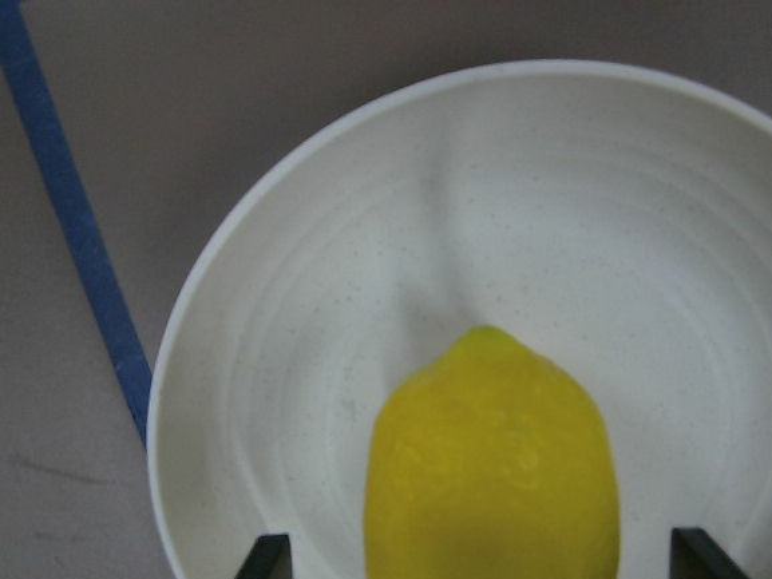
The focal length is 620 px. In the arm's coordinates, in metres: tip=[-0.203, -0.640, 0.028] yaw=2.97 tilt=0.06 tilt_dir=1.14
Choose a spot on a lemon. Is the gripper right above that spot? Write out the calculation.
Lemon: pixel (491, 514)
Where the gripper would land: (476, 544)
Gap right in the picture ≈ 0.001 m
Gap up in the picture ≈ 0.028 m
Picture right, in the arm's axes = (cos(yaw), sin(yaw)) = (cos(2.97), sin(2.97)) = (-0.985, 0.171)
Picture up, in the arm's axes = (-sin(yaw), cos(yaw)) = (-0.171, -0.985)
Move = gap right × picture right + gap up × picture up = 0.001 × (-0.985, 0.171) + 0.028 × (-0.171, -0.985) = (-0.006, -0.027) m
Target = tip + move = (-0.203, -0.640) + (-0.006, -0.027) = (-0.209, -0.667) m
Distance to move = √((-0.006)² + (-0.027)²) = 0.028 m
Lined up (within 0.02 m)? 0.028 ≥ 0.02, so no
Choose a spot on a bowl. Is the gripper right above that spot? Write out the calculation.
Bowl: pixel (617, 214)
Where the gripper would land: (476, 544)
Gap right in the picture ≈ 0.038 m
Gap up in the picture ≈ 0.083 m
Picture right, in the arm's axes = (cos(yaw), sin(yaw)) = (cos(2.97), sin(2.97)) = (-0.985, 0.171)
Picture up, in the arm's axes = (-sin(yaw), cos(yaw)) = (-0.171, -0.985)
Move = gap right × picture right + gap up × picture up = 0.038 × (-0.985, 0.171) + 0.083 × (-0.171, -0.985) = (-0.052, -0.075) m
Target = tip + move = (-0.203, -0.640) + (-0.052, -0.075) = (-0.255, -0.715) m
Distance to move = √((-0.052)² + (-0.075)²) = 0.091 m
Lined up (within 0.02 m)? 0.091 ≥ 0.02, so no
